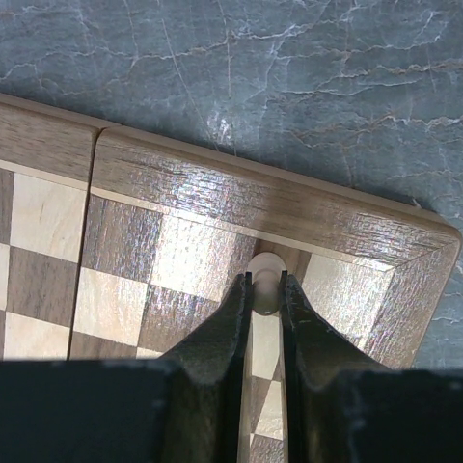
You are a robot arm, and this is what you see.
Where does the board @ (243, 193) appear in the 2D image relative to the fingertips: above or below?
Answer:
above
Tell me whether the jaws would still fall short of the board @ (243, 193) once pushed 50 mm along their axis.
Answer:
nope
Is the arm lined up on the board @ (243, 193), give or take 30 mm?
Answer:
yep
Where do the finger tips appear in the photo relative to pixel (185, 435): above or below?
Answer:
above
